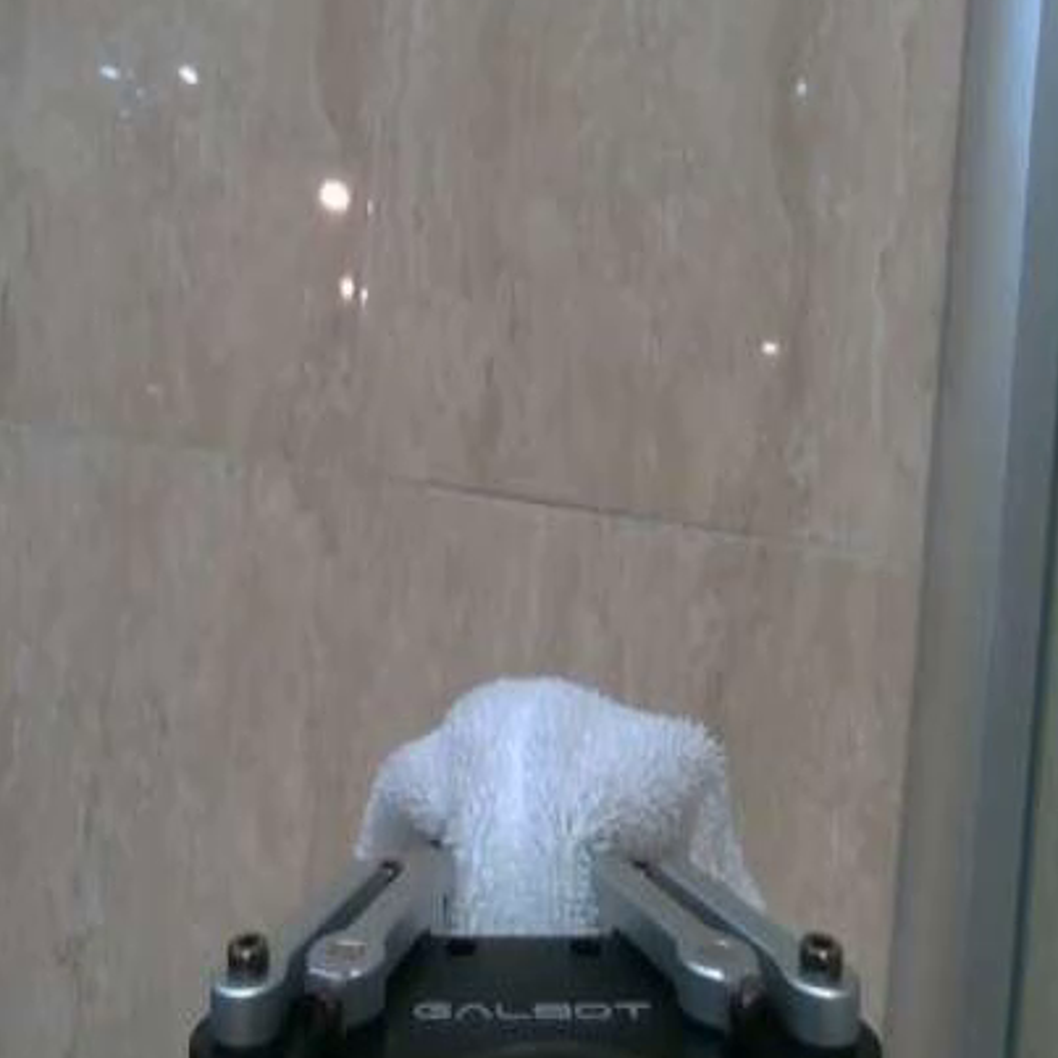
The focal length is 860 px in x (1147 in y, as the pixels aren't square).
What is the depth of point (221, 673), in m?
0.35
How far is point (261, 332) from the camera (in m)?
0.35
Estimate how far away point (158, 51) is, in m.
0.35
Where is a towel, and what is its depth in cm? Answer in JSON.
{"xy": [542, 775], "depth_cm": 16.8}
